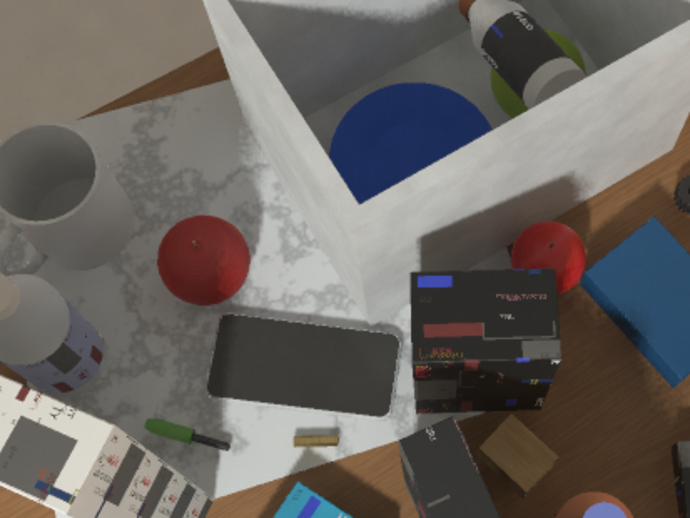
Please determine how far apart the phone @ (304, 366) and the plug @ (182, 433) are.
(1) 0.062 m (2) 0.105 m

(2)

Please determine how far apart pixel (478, 167) and pixel (77, 101) are.
(1) 0.527 m (2) 1.156 m (3) 0.781 m

(2)

Please determine how far apart pixel (233, 229) and the bottle @ (35, 333) are.
(1) 0.176 m (2) 0.095 m

(1)

Please determine how far apart pixel (17, 192) and pixel (503, 246) are.
(1) 0.385 m (2) 0.081 m (3) 0.037 m (4) 0.176 m

(1)

Please determine how far apart pixel (171, 244) and pixel (670, 119) are.
(1) 0.400 m (2) 0.086 m (3) 0.040 m (4) 0.185 m

(1)

How far is the plug @ (182, 433) from me, looking through this camera?
(1) 0.920 m (2) 0.424 m

(1)

